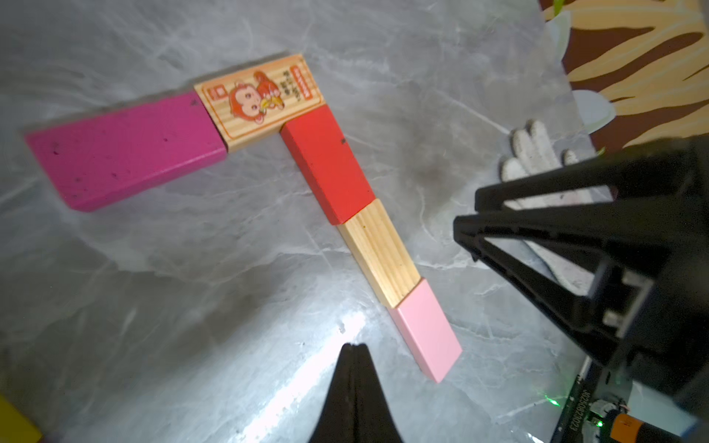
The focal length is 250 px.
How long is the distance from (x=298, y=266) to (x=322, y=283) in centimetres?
1.8

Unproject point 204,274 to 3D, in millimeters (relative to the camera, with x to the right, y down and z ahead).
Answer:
(-74, 26, 123)

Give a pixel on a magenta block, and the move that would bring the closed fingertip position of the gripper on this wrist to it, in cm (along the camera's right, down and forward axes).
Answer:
(126, 150), offset (-9.3, -7.7, 0.7)

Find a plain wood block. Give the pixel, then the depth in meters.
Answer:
(377, 253), 0.153 meters

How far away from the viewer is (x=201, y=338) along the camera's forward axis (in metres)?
0.121

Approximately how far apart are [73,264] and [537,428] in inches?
14.08

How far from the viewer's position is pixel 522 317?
235mm

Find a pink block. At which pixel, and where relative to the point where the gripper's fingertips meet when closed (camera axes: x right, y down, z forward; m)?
(425, 329), offset (0.048, 0.018, 0.069)

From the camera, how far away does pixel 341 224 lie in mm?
145

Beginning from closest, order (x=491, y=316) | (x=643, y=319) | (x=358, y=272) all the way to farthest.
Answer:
(x=643, y=319) < (x=358, y=272) < (x=491, y=316)

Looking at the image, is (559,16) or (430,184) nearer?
(430,184)

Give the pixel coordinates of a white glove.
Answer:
(538, 168)

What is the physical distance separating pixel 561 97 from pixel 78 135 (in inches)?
17.24

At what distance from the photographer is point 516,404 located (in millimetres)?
221

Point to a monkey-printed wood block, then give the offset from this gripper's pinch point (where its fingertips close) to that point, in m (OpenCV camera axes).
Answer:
[261,100], offset (-0.048, -0.108, 0.033)

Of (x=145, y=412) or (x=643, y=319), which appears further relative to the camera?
(x=145, y=412)

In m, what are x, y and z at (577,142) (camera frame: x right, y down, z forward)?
(0.288, -0.092, 0.317)

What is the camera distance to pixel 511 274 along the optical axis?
13.0 centimetres

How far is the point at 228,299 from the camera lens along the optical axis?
5.01 inches

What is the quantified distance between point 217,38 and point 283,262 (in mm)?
120

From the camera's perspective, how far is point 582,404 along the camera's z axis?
0.255m

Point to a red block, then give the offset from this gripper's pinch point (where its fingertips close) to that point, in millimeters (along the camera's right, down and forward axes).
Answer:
(325,165), offset (-16, -79, 47)

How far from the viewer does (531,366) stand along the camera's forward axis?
23.5 centimetres
